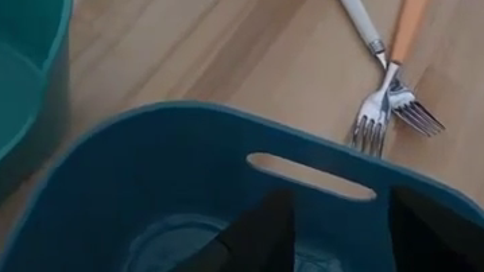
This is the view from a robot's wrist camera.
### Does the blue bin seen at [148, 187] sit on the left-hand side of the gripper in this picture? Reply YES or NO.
YES.

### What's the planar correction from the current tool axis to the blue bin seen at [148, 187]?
88mm to the left / 41mm down.

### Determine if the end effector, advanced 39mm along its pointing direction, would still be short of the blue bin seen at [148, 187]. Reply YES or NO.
YES.

